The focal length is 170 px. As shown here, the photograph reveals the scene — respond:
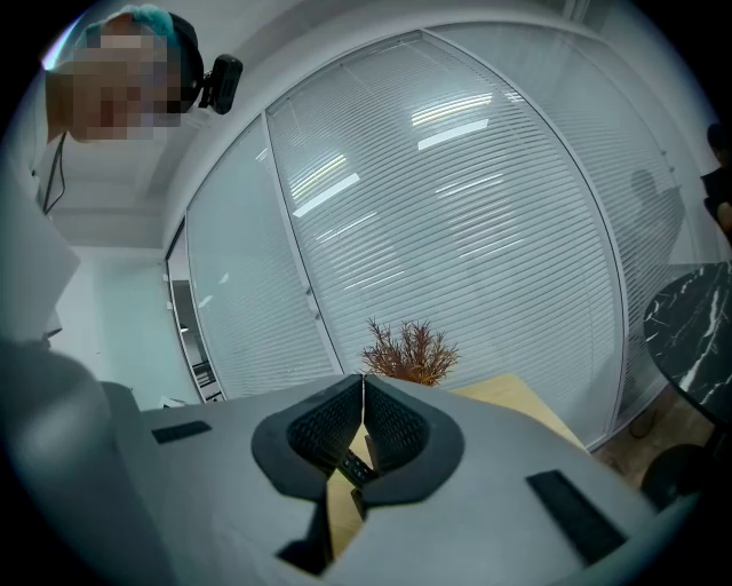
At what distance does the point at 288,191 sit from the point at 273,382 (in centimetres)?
89.6

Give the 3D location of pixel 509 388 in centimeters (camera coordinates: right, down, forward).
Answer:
(37.9, 25.9, 34.3)

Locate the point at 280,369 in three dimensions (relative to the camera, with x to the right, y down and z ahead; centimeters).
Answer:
(-39.8, 36.4, 71.5)

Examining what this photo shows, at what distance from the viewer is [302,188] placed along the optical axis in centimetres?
61.7

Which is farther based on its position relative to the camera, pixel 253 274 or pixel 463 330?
pixel 253 274

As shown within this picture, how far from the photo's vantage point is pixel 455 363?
1.571 ft

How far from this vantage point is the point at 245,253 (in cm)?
74.2

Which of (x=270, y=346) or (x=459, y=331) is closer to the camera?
(x=459, y=331)

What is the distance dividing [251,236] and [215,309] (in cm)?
56.2

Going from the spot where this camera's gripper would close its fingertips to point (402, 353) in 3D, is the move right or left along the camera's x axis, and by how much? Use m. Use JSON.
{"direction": "right", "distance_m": 0.082}

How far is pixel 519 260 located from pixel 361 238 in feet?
1.62

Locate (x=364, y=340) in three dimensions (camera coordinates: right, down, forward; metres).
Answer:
(-0.007, 0.169, 0.573)

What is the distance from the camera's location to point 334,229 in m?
0.58

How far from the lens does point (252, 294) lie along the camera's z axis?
0.74 metres

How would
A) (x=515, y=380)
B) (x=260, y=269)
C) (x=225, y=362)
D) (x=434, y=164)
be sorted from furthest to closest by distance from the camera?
(x=225, y=362)
(x=260, y=269)
(x=434, y=164)
(x=515, y=380)

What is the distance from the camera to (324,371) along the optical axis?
63.7 centimetres

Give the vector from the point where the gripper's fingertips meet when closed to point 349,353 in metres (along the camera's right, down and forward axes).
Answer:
(-0.053, 0.168, 0.485)

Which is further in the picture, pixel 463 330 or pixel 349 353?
pixel 349 353

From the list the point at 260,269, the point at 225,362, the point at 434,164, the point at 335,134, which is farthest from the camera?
the point at 225,362

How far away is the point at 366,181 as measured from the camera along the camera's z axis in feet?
1.76

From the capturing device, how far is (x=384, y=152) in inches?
19.95

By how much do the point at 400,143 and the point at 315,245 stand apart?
18.83 inches

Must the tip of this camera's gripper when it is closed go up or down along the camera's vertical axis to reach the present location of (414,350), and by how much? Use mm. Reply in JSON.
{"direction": "down", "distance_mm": 72}

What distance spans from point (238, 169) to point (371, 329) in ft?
3.81

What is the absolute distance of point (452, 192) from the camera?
0.45 m

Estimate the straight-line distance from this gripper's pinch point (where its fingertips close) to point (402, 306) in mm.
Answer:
437

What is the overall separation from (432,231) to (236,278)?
933 mm
